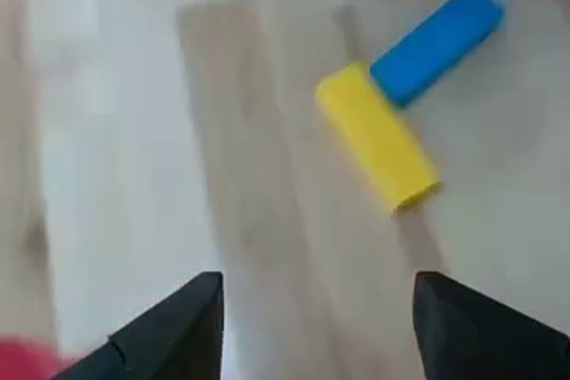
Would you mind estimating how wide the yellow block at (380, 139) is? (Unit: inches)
About 1.1 in.
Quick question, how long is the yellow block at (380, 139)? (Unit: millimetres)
About 75 mm.
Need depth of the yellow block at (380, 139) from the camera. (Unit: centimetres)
About 26.8 cm.
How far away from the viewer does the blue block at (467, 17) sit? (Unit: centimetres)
About 28.0 cm.
